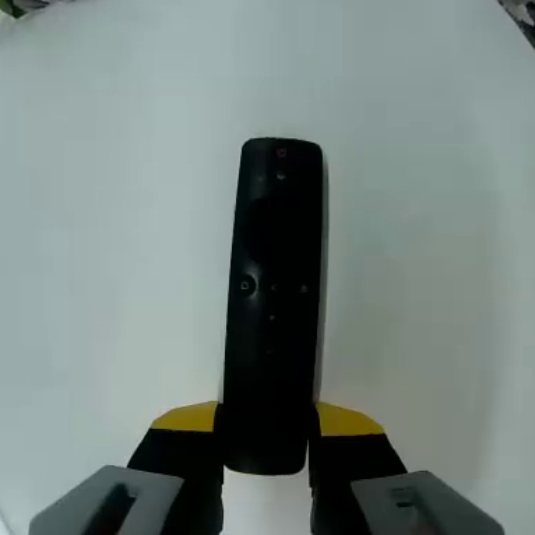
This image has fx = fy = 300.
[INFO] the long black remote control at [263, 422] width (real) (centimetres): 3.4
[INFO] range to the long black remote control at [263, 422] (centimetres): 10.2
